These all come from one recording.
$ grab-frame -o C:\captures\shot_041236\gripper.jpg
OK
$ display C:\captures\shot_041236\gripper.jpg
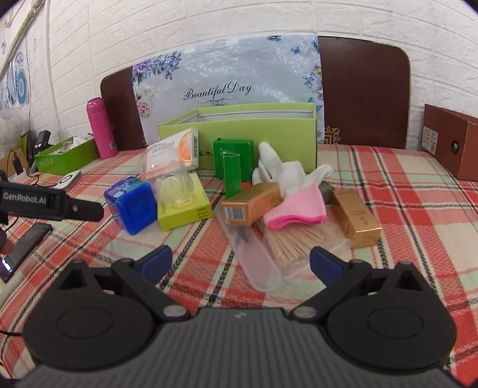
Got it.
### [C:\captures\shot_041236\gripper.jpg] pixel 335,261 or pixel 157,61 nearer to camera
Pixel 335,261.

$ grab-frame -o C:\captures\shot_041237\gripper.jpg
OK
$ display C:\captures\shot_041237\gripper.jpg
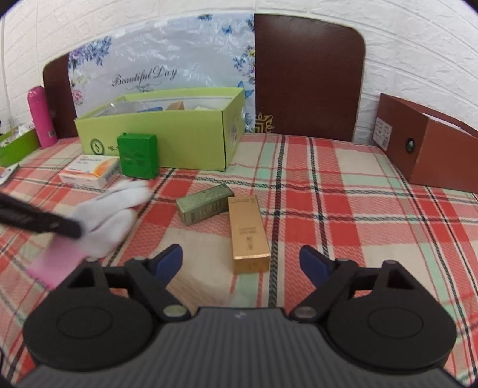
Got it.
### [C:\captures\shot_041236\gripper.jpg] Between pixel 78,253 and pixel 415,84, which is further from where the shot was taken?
Pixel 415,84.

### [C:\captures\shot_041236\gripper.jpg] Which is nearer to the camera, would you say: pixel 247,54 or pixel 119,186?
Pixel 119,186.

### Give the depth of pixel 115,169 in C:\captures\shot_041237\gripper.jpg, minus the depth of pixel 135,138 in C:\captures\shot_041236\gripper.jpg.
-300 mm.

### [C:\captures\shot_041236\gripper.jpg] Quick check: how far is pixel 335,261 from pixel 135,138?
654 mm.

